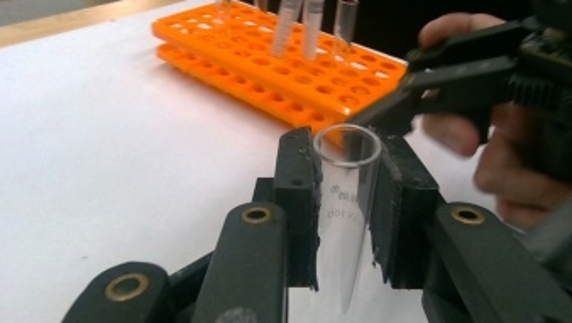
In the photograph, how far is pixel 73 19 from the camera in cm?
51.2

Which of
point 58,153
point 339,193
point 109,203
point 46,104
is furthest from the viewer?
point 46,104

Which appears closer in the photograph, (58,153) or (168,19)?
(58,153)

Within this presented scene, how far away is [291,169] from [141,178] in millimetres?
218

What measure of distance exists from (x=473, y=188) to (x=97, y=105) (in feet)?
1.100

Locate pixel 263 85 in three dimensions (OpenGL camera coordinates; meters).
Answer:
(-0.020, 0.067, -0.321)

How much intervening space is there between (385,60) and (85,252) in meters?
0.305

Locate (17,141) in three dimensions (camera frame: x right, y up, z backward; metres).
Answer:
(-0.206, 0.016, -0.289)

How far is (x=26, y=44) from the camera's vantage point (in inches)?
15.85

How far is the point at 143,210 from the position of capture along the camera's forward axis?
9.93 inches

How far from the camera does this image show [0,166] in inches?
10.55

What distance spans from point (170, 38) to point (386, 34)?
82.2 centimetres

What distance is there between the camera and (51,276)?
0.689 feet

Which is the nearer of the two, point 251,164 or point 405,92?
point 405,92

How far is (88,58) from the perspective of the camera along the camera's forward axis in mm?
396

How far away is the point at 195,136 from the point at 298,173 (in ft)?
0.822

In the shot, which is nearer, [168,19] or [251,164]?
[251,164]

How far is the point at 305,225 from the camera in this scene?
0.081 metres

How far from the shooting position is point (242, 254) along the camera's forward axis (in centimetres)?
6.3

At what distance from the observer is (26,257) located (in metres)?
0.217

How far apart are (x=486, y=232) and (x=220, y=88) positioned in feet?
1.060

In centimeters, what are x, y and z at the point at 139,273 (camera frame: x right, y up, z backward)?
(-2.5, -1.9, -6.3)

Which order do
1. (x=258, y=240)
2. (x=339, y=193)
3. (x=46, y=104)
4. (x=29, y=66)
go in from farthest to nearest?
(x=29, y=66), (x=46, y=104), (x=339, y=193), (x=258, y=240)
